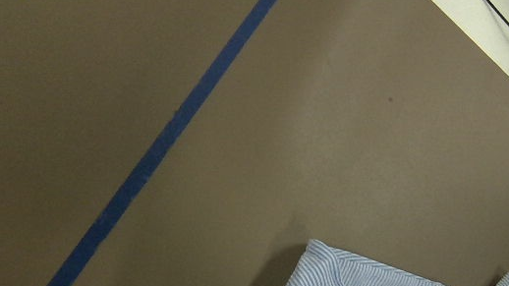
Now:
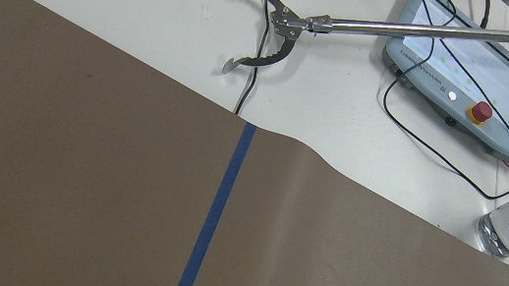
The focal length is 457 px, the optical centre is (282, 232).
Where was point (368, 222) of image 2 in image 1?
[440, 50]
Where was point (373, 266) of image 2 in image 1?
[436, 95]
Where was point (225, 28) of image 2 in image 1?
out of view
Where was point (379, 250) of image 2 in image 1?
[446, 82]
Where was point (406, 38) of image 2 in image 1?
out of view
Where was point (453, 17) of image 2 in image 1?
out of view
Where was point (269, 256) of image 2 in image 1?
[329, 47]
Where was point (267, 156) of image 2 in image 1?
out of view
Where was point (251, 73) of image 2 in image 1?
out of view
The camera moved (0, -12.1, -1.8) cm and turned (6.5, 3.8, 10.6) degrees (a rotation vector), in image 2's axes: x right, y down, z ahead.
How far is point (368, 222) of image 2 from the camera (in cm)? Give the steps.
In image 1: (440, 50)
Lens distortion: small
With the camera's turn undone = (440, 50) rotated by (-6.5, -3.8, -10.6) degrees = (372, 89)
Disparity in y = 89 - 222 = -133 px
Pixels from centre = 89 - 232 = -143 px
Depth = (focal length · move down - pixels from centre · move ahead) / disparity = (457 · (-12.1) - (-143) · (-1.8)) / (-133) = (-5529.7 - 257.4) / (-133) = -5787.1 / (-133) = 43.5 cm
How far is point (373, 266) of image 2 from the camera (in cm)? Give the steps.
In image 1: (436, 95)
Lens distortion: small
With the camera's turn undone = (436, 95) rotated by (-6.5, -3.8, -10.6) degrees = (377, 130)
Disparity in y = 130 - 266 = -136 px
Pixels from centre = 130 - 232 = -102 px
Depth = (focal length · move down - pixels from centre · move ahead) / disparity = (457 · (-12.1) - (-102) · (-1.8)) / (-136) = (-5529.7 - 183.6) / (-136) = -5713.3 / (-136) = 42.0 cm
